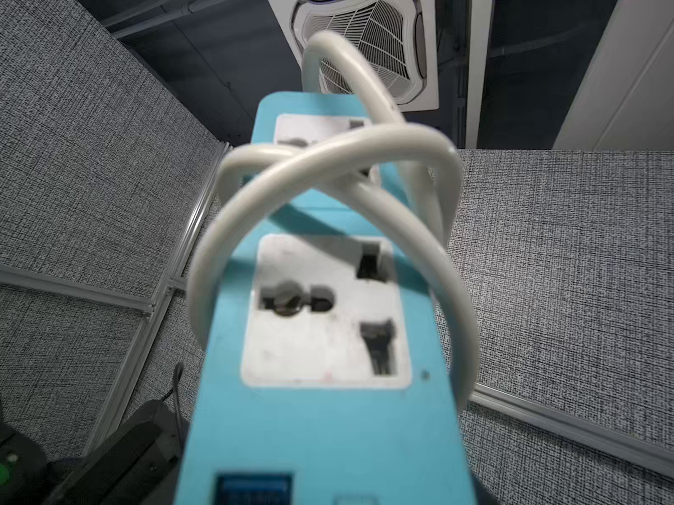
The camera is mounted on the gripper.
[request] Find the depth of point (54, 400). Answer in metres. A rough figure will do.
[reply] ~0.68 m
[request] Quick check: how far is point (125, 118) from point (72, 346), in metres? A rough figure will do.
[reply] ~0.57 m
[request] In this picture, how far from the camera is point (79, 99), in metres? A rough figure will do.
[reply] ~0.63 m
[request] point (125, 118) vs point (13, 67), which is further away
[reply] Point (125, 118)
